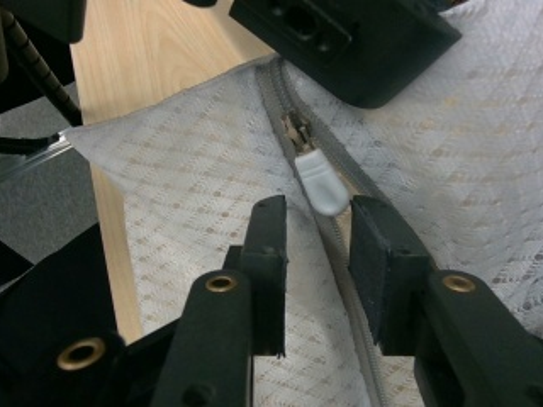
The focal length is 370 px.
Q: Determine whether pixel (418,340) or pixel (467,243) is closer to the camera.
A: pixel (418,340)
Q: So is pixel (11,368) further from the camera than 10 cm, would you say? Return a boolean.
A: true
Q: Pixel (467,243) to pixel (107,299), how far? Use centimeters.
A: about 23.3 cm
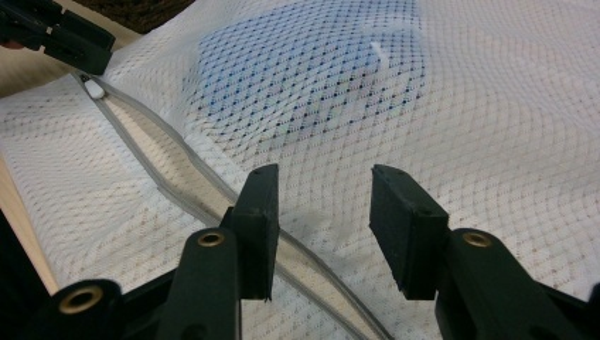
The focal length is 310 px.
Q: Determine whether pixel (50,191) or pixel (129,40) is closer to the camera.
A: pixel (50,191)
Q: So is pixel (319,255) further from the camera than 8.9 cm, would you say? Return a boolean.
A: true
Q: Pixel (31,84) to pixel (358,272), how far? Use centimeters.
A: about 32.9 cm
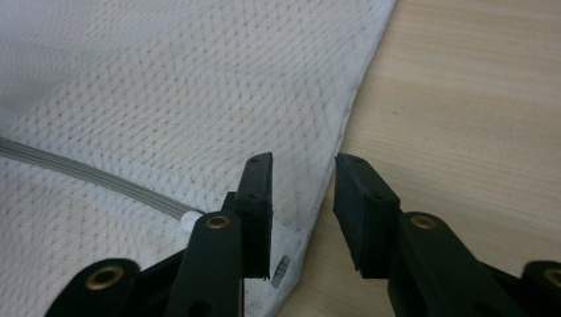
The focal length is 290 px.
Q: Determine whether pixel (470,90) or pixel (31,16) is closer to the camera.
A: pixel (470,90)
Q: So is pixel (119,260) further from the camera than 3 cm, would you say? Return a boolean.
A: true
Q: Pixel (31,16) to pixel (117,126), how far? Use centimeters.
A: about 15.2 cm
